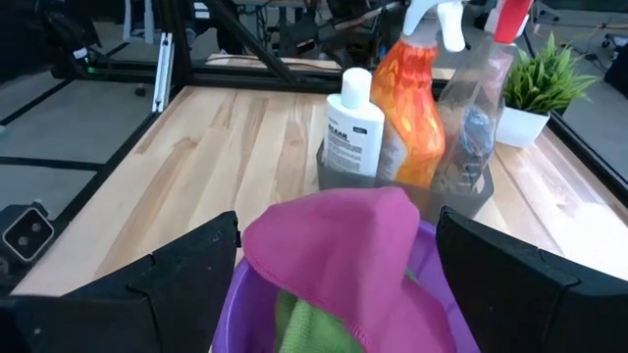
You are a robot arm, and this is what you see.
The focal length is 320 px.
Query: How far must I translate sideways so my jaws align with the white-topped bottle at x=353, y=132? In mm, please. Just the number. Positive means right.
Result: 32
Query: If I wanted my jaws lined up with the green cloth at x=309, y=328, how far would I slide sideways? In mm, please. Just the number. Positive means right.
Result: -12
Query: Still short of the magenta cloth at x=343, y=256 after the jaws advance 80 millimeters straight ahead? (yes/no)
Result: no
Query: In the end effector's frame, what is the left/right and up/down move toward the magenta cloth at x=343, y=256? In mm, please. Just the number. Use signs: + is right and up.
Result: (7, -48)
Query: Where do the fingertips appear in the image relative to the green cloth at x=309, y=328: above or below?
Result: above
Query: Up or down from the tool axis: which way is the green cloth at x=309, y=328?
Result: down
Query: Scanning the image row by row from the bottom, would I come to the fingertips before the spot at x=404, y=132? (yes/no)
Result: yes
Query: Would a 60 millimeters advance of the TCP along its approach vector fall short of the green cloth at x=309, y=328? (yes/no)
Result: no
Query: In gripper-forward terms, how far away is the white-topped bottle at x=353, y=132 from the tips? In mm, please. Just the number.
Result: 229
